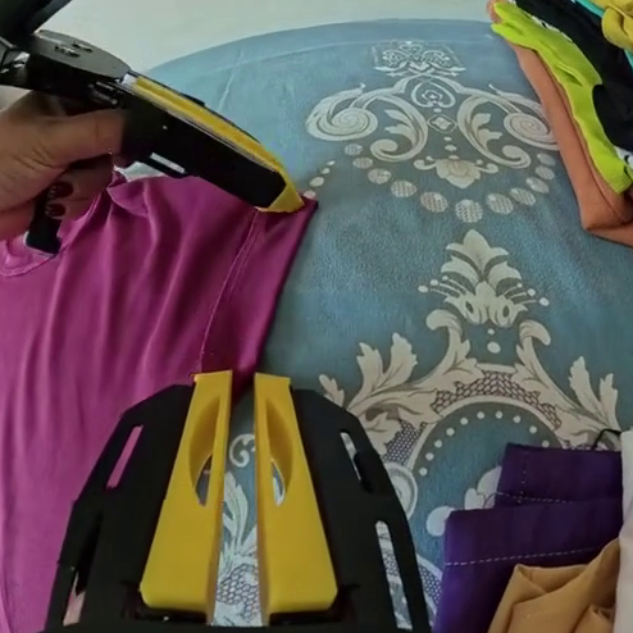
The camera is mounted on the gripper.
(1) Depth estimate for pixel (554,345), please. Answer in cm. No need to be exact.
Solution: About 22 cm
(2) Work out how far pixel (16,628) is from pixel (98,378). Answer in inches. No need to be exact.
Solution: About 10 in
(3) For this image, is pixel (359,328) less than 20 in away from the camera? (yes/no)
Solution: Yes
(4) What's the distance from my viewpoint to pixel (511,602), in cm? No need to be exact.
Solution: About 12 cm
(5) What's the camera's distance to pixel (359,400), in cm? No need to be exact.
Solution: About 22 cm
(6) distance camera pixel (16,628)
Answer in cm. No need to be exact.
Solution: About 15 cm
